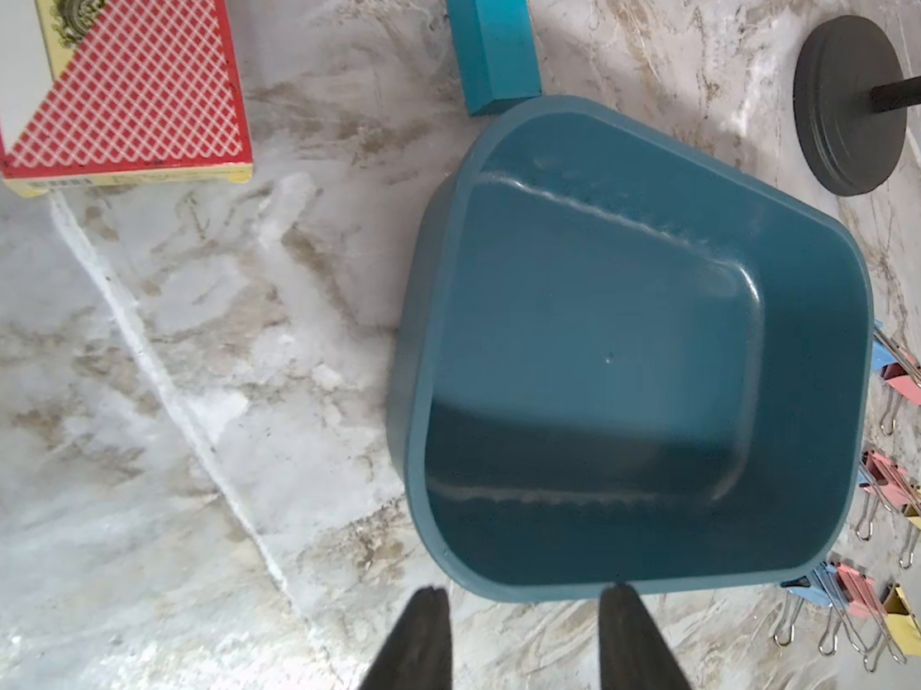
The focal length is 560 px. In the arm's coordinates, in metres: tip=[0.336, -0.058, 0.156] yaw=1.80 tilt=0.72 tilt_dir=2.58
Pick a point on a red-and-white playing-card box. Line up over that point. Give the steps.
Red-and-white playing-card box: at (88, 6)
Where the gripper would land: (333, 442)
Error right in the image ≈ -0.074 m
Error up in the image ≈ 0.131 m
Image right, in the arm's axes = (cos(yaw), sin(yaw)) = (cos(1.80), sin(1.80)) = (-0.227, 0.974)
Image up, in the arm's axes = (-sin(yaw), cos(yaw)) = (-0.974, -0.227)
Move = error right × image right + error up × image up = -0.074 × (-0.227, 0.974) + 0.131 × (-0.974, -0.227) = (-0.111, -0.102) m
Goal = tip + move = (0.336, -0.058) + (-0.111, -0.102) = (0.225, -0.160) m
Length of the move = √((-0.111)² + (-0.102)²) = 0.151 m
Lined up before moving (within 0.02 m)? 0.151 ≥ 0.02, so no
